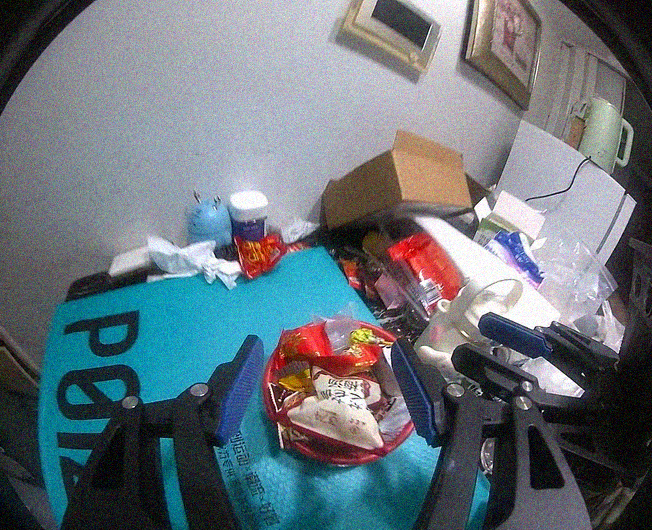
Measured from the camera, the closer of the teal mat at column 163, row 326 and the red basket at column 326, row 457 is the red basket.
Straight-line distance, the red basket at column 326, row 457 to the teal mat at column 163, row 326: 29 centimeters.
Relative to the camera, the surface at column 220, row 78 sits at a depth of 29 centimeters.
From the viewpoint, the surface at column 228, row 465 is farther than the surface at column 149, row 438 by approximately 15 centimeters.
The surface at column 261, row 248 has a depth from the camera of 45 centimeters.
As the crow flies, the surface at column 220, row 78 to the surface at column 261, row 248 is 32 centimeters.
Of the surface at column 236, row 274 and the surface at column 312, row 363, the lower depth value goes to the surface at column 312, row 363.
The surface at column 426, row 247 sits 43 centimeters from the camera.
